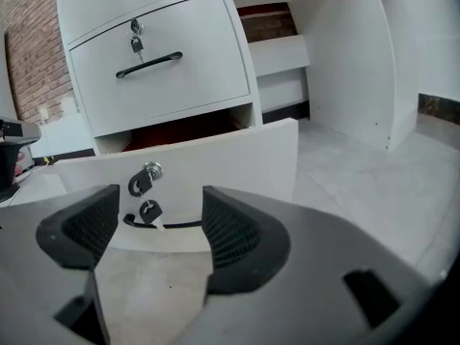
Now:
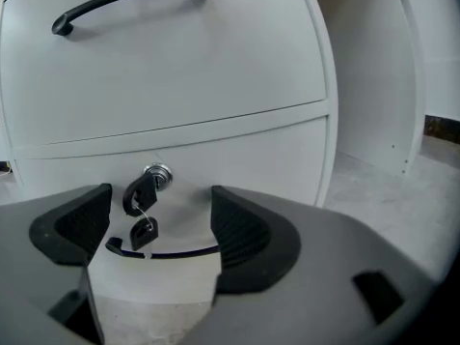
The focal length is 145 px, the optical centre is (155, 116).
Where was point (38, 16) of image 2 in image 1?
[103, 66]
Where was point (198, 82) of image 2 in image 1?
[179, 95]
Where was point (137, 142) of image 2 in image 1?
[158, 120]
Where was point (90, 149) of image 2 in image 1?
[138, 125]
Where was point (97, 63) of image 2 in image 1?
[139, 90]
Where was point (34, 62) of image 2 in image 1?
[106, 89]
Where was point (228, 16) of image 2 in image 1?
[190, 65]
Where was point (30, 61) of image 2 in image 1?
[104, 88]
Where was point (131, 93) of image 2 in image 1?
[154, 101]
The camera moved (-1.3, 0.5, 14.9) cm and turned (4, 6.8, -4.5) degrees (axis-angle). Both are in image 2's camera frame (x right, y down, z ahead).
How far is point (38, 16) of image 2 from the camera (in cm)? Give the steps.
Same point in image 1: (103, 66)
Lens distortion: too large to triangulate
Depth ≈ 9.2 cm
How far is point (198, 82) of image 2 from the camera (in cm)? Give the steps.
Same point in image 1: (179, 95)
Lens distortion: small
Without the rotation = (179, 95) rotated by (-4, -6.8, 4.5) degrees = (163, 107)
Disparity in x = 163 - 198 = -35 px
Pixels from centre = 163 - 155 = 8 px
Depth = (focal length * move right - pixels from centre * move ahead) / disparity = (145 * (-1.3) - 8 * 14.9) / (-35) = (-188.5 - 119.2) / (-35) = -307.7 / (-35) = 8.8 cm
